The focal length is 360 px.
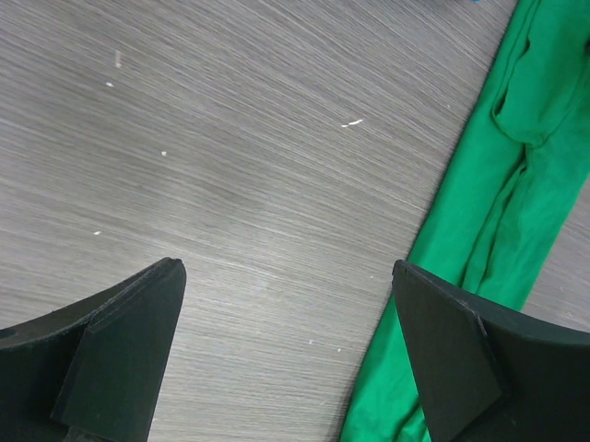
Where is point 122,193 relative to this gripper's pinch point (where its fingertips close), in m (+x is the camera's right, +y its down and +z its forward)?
(-0.119, -0.039, 0.105)

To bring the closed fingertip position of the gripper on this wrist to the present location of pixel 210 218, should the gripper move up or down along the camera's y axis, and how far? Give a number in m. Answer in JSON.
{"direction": "up", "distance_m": 0.022}

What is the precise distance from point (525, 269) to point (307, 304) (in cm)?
29.4

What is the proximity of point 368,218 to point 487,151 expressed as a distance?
0.513 ft

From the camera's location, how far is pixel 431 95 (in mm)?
345

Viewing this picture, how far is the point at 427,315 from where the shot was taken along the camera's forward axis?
0.367ft

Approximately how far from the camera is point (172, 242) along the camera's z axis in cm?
27.3

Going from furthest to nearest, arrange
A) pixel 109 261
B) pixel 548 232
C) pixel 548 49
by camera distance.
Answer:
1. pixel 548 232
2. pixel 548 49
3. pixel 109 261

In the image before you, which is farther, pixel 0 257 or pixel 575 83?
pixel 575 83

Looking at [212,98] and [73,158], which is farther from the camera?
[212,98]

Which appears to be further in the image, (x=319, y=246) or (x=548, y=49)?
(x=548, y=49)

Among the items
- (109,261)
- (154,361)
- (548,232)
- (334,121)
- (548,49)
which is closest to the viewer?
(154,361)

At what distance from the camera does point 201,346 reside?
296 millimetres

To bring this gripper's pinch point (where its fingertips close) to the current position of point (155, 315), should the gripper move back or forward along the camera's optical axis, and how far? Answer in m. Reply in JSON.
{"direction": "back", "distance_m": 0.033}

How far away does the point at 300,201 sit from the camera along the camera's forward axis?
12.17 inches

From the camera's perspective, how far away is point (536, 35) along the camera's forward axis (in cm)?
37.5

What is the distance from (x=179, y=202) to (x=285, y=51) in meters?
0.144

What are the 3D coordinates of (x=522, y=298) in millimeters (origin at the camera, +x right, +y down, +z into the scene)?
(277, 93, 439)

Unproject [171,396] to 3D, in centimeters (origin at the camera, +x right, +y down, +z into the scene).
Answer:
(-10.2, 14.1, 29.2)

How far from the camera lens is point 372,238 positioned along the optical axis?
0.345 metres

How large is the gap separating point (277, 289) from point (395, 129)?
7.16 inches

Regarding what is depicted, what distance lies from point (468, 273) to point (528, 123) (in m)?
0.176

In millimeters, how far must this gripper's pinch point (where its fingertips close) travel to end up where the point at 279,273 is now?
165

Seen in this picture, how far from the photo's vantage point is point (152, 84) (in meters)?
0.250

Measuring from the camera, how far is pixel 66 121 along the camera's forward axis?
234mm

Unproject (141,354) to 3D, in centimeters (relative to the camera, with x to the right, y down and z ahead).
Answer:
(-4.6, 3.9, 10.7)

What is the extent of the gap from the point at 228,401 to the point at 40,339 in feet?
0.923
